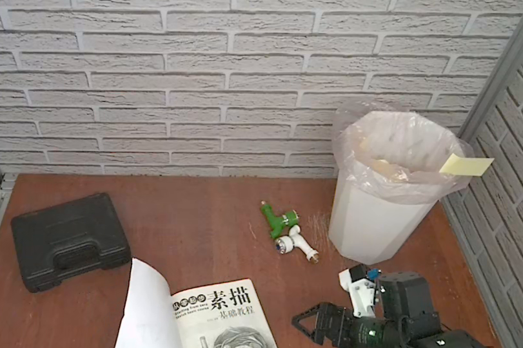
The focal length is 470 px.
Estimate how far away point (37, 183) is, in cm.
122.4
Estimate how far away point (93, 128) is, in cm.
114.5
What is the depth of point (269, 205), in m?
1.16
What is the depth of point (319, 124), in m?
1.13
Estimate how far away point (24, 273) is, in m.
0.97
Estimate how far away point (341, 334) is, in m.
0.72
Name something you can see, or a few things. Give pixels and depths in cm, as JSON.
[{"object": "green plastic tap", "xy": [280, 225], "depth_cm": 111.7}, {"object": "white trash bin", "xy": [387, 186], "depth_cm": 84.3}, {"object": "black plastic tool case", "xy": [55, 245], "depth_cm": 102.1}, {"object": "white plastic tap", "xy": [295, 239], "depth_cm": 108.3}, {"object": "yellow note on bin", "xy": [457, 166], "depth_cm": 87.8}]
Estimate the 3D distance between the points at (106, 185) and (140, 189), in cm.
9.0
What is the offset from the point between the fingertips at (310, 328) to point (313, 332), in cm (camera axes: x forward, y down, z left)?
-9.1, -1.4, 1.7
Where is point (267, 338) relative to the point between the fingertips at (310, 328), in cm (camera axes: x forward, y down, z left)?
9.9, 4.1, 6.0
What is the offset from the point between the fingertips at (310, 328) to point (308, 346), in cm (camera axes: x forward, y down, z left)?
11.2, 6.0, -2.4
